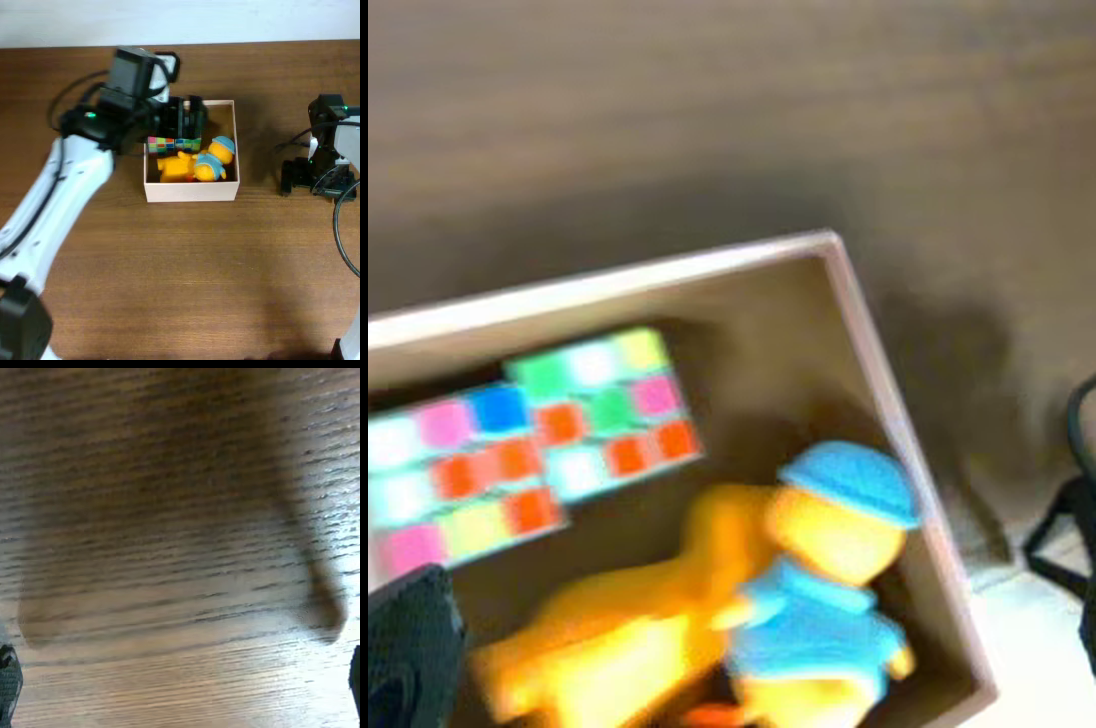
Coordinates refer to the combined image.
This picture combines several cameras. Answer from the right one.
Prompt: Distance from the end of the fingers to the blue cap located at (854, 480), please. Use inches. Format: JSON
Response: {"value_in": 5.7}

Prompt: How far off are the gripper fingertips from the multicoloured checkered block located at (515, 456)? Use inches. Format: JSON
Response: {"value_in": 6.7}

